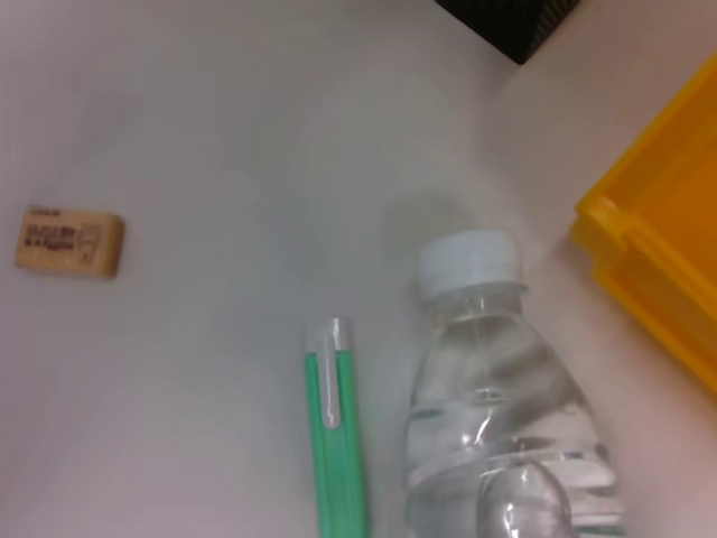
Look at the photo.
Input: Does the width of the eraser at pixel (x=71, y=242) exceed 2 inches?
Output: Nope.
